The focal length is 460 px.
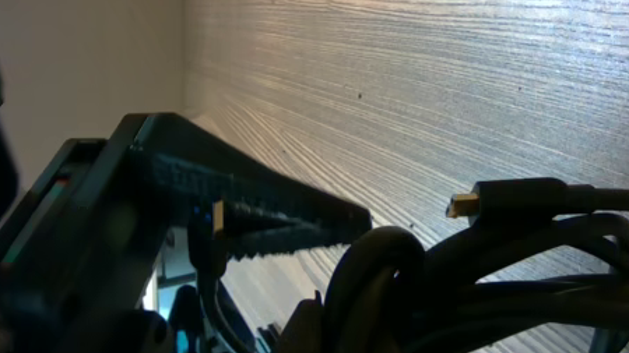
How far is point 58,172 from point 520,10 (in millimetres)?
199

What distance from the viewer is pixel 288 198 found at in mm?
137

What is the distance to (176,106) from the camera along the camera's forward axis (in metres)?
0.772

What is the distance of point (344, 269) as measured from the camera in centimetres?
8.8

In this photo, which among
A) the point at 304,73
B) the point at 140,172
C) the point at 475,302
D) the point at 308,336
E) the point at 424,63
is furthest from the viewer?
the point at 304,73

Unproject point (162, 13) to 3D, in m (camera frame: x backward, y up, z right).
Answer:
(-0.714, 0.258, -0.238)

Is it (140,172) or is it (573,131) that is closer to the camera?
(140,172)

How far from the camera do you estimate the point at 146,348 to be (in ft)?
0.505

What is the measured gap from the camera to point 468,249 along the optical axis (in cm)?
10.3

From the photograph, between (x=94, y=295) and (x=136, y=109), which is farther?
(x=136, y=109)

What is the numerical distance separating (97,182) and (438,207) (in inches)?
7.54

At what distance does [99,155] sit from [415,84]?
0.621 ft

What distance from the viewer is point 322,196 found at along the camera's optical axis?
0.138 metres

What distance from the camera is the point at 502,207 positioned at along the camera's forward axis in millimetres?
103

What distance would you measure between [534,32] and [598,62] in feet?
0.110

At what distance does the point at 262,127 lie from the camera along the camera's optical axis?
1.612 ft

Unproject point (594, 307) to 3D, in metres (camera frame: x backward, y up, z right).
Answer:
(-0.096, -0.029, 0.061)

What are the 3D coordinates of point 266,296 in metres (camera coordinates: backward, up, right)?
(-0.537, -0.139, -0.055)

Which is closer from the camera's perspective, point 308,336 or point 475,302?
point 308,336

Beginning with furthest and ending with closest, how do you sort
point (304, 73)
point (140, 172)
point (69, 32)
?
point (69, 32) → point (304, 73) → point (140, 172)

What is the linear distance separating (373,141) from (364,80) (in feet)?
0.145

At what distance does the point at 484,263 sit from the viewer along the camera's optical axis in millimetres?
103

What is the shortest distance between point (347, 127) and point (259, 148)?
18.5 cm
